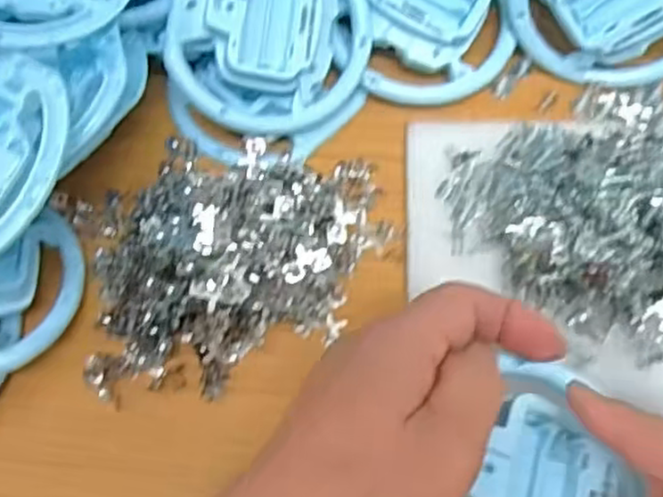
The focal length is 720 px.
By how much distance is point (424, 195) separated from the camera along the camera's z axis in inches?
13.64

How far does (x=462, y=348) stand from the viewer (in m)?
0.273

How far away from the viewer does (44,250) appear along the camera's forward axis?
1.093 feet

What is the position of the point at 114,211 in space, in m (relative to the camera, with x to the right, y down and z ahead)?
(-0.107, -0.018, 0.343)

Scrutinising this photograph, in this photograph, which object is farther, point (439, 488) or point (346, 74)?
point (346, 74)

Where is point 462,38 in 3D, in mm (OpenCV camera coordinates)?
(65, -105, 359)

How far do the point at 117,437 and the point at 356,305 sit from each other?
12.1 cm

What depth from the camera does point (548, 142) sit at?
34.7 cm

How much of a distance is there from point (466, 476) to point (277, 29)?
0.688ft

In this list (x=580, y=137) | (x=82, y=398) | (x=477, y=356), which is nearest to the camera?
(x=477, y=356)

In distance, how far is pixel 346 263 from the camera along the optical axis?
0.339m

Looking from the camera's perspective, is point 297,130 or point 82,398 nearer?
point 82,398

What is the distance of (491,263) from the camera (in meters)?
0.331

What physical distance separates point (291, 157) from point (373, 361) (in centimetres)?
13.8

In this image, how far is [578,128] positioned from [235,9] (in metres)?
0.171

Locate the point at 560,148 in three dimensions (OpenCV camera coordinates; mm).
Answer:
(106, -48, 344)

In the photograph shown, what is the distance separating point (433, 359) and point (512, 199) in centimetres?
11.5

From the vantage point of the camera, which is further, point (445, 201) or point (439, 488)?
point (445, 201)

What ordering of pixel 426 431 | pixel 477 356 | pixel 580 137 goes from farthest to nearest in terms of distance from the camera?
pixel 580 137 → pixel 477 356 → pixel 426 431

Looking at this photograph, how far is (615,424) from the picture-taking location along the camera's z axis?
24.0 centimetres

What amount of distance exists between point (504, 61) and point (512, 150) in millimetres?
56

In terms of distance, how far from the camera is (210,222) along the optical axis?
1.027ft

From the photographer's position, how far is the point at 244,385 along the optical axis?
0.323 m
